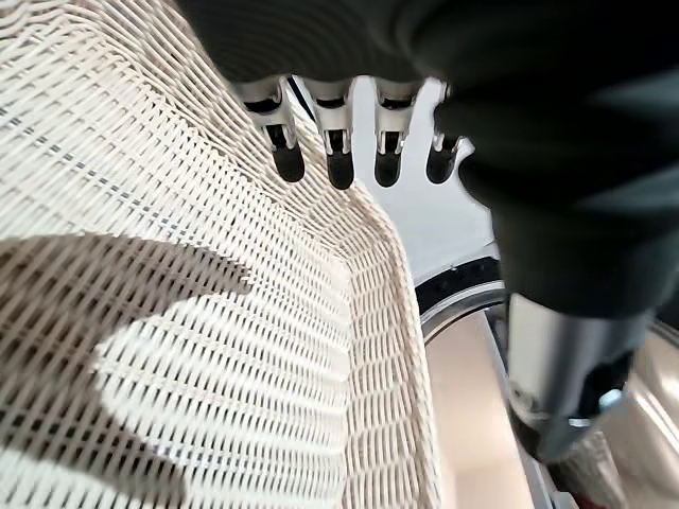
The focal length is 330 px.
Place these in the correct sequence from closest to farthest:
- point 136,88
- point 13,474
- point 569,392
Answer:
point 569,392
point 13,474
point 136,88

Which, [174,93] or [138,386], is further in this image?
[174,93]

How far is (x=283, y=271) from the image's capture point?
25.8 cm

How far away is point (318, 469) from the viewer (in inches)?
8.48

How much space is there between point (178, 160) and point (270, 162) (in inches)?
2.70

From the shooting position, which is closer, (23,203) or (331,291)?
(23,203)

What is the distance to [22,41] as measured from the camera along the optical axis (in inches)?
6.21

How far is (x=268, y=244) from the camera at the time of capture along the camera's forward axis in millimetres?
255

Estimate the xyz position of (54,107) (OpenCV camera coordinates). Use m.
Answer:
(-0.143, -0.082, 0.162)

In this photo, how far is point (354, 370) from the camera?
0.921 ft

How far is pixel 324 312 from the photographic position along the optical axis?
281mm

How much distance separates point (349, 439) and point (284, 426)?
2.52 inches

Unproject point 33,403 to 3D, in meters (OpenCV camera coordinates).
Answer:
(-0.113, 0.047, 0.119)

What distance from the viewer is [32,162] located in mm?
146

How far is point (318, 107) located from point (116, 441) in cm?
15.1

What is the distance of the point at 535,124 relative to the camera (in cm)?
4.9

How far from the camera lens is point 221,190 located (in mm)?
235

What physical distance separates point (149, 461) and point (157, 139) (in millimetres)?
177

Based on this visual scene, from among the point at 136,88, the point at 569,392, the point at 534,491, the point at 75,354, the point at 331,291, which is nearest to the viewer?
the point at 569,392

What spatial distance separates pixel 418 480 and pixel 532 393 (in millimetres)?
186

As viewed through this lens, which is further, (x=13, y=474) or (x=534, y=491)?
(x=534, y=491)

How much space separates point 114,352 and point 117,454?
0.041 m

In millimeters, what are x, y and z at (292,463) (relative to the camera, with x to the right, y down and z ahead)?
(-33, 114, 201)
